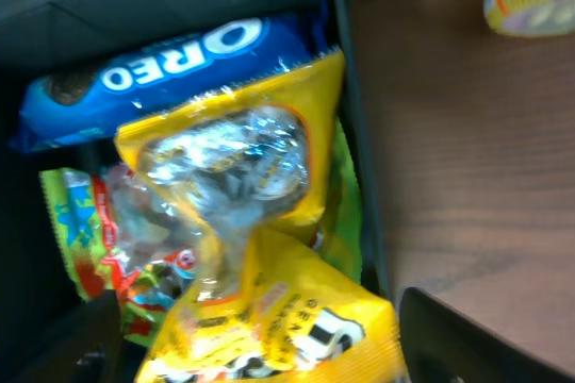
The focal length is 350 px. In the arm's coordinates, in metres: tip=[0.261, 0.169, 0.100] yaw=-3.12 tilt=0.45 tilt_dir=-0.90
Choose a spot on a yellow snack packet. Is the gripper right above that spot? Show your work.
Yellow snack packet: at (305, 329)
Where the gripper would land: (291, 264)
Offset right in the image ≈ 0.008 m
Offset up in the image ≈ -0.021 m
Image right, in the arm's axes = (cos(yaw), sin(yaw)) = (cos(-3.12), sin(-3.12)) = (-1.000, -0.022)
Image up, in the arm's axes = (-sin(yaw), cos(yaw)) = (0.022, -1.000)
Move = offset right × image right + offset up × image up = 0.008 × (-1.000, -0.022) + (-0.021) × (0.022, -1.000) = (-0.008, 0.021) m
Target = tip + move = (0.261, 0.169) + (-0.008, 0.021) = (0.253, 0.190) m
Distance to move = √((-0.008)² + 0.021²) = 0.022 m
Lined up (within 0.02 m)? 0.022 ≥ 0.02, so no
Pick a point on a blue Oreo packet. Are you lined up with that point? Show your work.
Blue Oreo packet: at (86, 100)
Where the gripper would land: (291, 264)
Offset right in the image ≈ -0.113 m
Offset up in the image ≈ 0.075 m
Image right, in the arm's axes = (cos(yaw), sin(yaw)) = (cos(-3.12), sin(-3.12)) = (-1.000, -0.022)
Image up, in the arm's axes = (-sin(yaw), cos(yaw)) = (0.022, -1.000)
Move = offset right × image right + offset up × image up = -0.113 × (-1.000, -0.022) + 0.075 × (0.022, -1.000) = (0.115, -0.073) m
Target = tip + move = (0.261, 0.169) + (0.115, -0.073) = (0.376, 0.096) m
Distance to move = √(0.115² + (-0.073)²) = 0.136 m
Lined up (within 0.02 m)? 0.136 ≥ 0.02, so no
